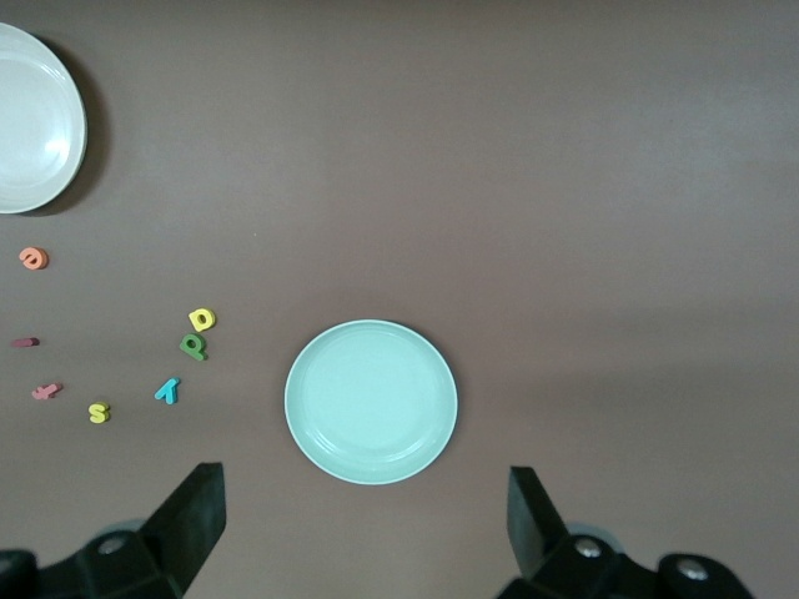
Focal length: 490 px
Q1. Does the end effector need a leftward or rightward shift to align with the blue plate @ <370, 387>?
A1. For alignment with the blue plate @ <370, 387>, the direction of travel is left.

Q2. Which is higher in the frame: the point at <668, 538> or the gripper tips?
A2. The gripper tips are higher in the frame.

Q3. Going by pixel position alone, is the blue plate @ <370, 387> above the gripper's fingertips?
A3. Yes.

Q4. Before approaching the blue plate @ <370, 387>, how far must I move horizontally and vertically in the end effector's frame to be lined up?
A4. To line the gripper up with the blue plate @ <370, 387> in its own frame, it should move 0.9 in left and 3.5 in down.

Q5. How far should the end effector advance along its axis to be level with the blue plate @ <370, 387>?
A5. Along the tool axis, the blue plate @ <370, 387> sits beyond the tool tip by 15.7 in.

